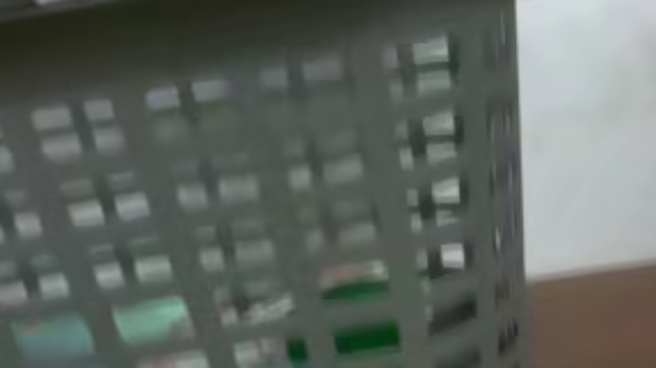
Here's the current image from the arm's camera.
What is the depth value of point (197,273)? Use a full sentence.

From the lens, point (197,273) is about 26.7 cm away.

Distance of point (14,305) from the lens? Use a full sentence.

Point (14,305) has a depth from the camera of 27.7 cm.

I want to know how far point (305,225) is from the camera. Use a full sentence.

Point (305,225) appears at a camera distance of 25.7 cm.

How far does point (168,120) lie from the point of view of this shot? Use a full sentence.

The distance between the camera and point (168,120) comes out to 24.6 cm.

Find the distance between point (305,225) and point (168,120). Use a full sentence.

The 3D distance between point (305,225) and point (168,120) comes to 5.4 cm.

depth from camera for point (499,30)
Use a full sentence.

The estimated depth of point (499,30) from the camera is 25.0 cm.

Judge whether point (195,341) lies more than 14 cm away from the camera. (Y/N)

Y

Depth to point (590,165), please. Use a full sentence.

Relative to the camera, point (590,165) sits at a depth of 58.5 cm.

